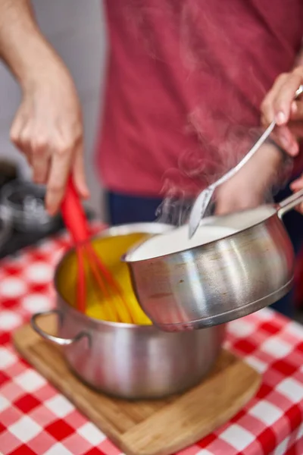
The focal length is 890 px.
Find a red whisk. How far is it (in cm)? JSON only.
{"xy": [85, 250], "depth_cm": 107.8}
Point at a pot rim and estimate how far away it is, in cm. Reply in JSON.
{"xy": [207, 243], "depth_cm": 82.9}
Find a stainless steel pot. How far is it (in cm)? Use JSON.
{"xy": [131, 346], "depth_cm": 92.8}
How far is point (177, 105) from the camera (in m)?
1.245
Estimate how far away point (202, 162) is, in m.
1.273
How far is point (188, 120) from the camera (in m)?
1.247
